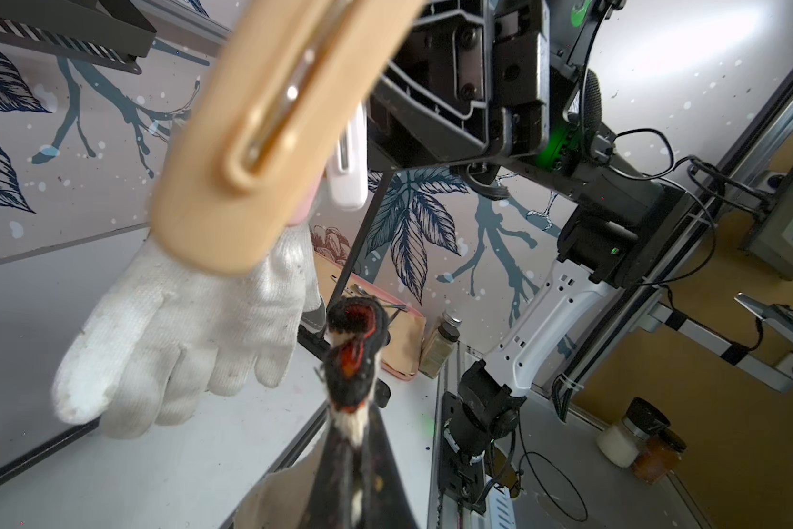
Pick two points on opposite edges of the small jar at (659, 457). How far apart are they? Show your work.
Real size ≈ 11.1 cm
Endpoints: (644, 480), (675, 433)
Size in the image = √((675 - 644)² + (480 - 433)²) = 56 px
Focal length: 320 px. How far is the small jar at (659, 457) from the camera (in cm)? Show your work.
Depth = focal length · real size / size in the image = 320 · 11.1 / 56 = 63.4 cm
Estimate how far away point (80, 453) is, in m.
0.33
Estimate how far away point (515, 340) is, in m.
0.48
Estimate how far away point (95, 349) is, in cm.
15.6
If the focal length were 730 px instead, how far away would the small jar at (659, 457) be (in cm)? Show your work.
Depth = focal length · real size / size in the image = 730 · 11.1 / 56 = 144.7 cm
